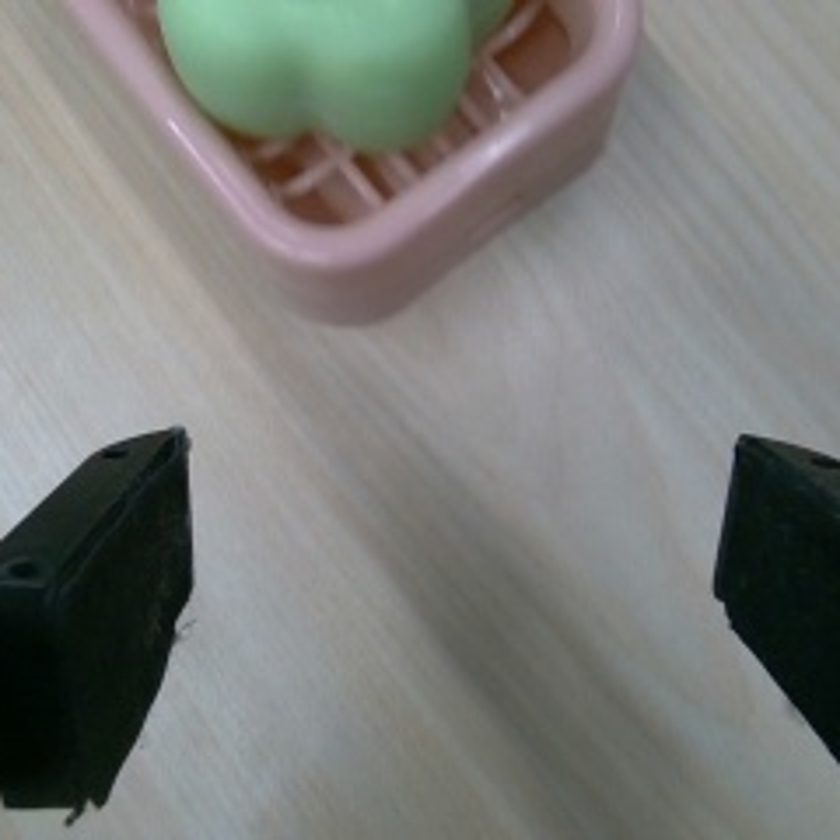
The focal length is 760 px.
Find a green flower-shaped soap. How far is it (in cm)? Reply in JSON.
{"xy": [348, 68], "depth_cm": 11.9}
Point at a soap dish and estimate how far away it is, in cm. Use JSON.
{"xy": [362, 222], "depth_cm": 13.2}
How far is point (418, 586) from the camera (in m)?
0.156
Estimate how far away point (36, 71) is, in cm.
17.4
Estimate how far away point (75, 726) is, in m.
0.066
